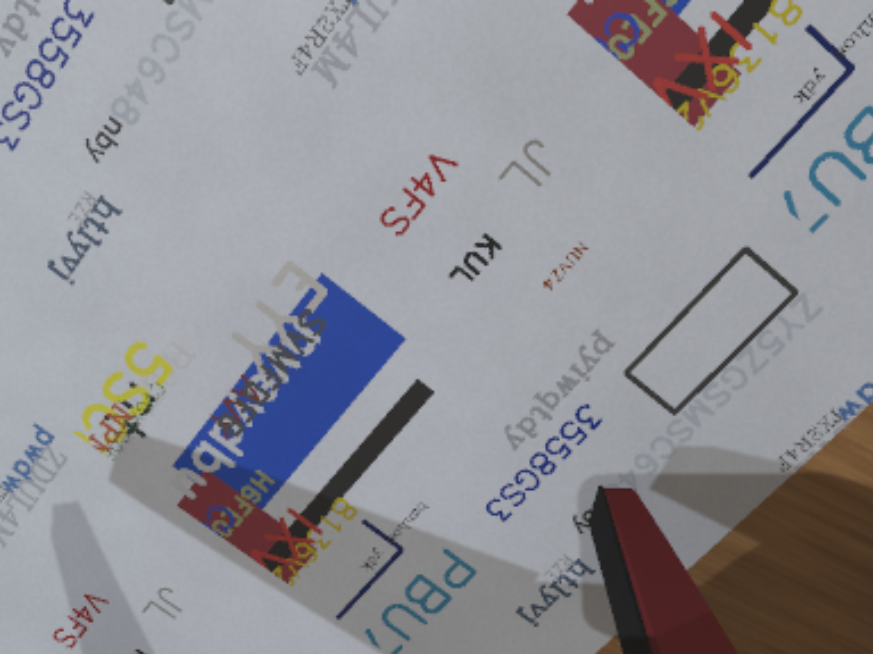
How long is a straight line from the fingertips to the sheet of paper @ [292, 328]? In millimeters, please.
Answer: 32 millimeters
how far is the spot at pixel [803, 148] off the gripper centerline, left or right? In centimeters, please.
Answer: Right: 8.1 centimeters
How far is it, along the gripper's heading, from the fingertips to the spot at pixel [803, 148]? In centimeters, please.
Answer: 3.4 centimeters
